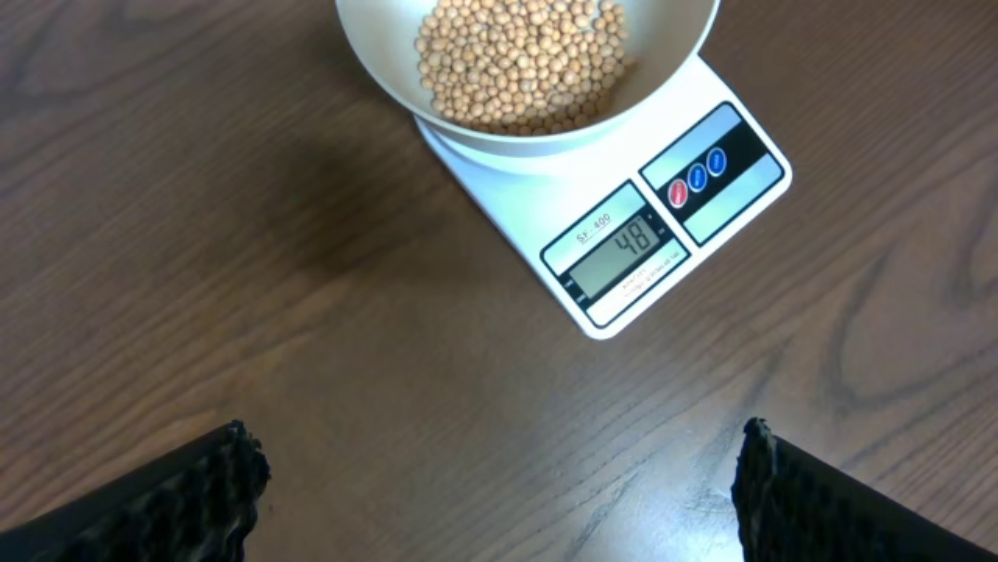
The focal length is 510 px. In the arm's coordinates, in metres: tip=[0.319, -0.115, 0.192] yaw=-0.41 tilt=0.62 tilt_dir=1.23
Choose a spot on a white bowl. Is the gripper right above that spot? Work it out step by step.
White bowl: pixel (652, 46)
Spot straight below the gripper: (517, 395)
Error right in the picture ≈ 0.068 m
Error up in the picture ≈ 0.178 m
Picture right, in the arm's axes = (cos(yaw), sin(yaw)) = (cos(-0.41), sin(-0.41)) = (0.917, -0.399)
Picture up, in the arm's axes = (-sin(yaw), cos(yaw)) = (0.399, 0.917)
Move = error right × picture right + error up × picture up = 0.068 × (0.917, -0.399) + 0.178 × (0.399, 0.917) = (0.133, 0.136) m
Target = tip + move = (0.319, -0.115) + (0.133, 0.136) = (0.452, 0.021) m
Length of the move = √(0.133² + 0.136²) = 0.190 m
Lined up (within 0.02 m)? 0.190 ≥ 0.02, so no
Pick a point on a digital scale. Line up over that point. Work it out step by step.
Digital scale: pixel (615, 211)
Spot straight below the gripper: (517, 395)
Error right in the picture ≈ 0.054 m
Error up in the picture ≈ 0.103 m
Picture right, in the arm's axes = (cos(yaw), sin(yaw)) = (cos(-0.41), sin(-0.41)) = (0.917, -0.399)
Picture up, in the arm's axes = (-sin(yaw), cos(yaw)) = (0.399, 0.917)
Move = error right × picture right + error up × picture up = 0.054 × (0.917, -0.399) + 0.103 × (0.399, 0.917) = (0.091, 0.073) m
Target = tip + move = (0.319, -0.115) + (0.091, 0.073) = (0.410, -0.042) m
Length of the move = √(0.091² + 0.073²) = 0.117 m
Lined up to begin with (within 0.02 m)? 0.117 ≥ 0.02, so no
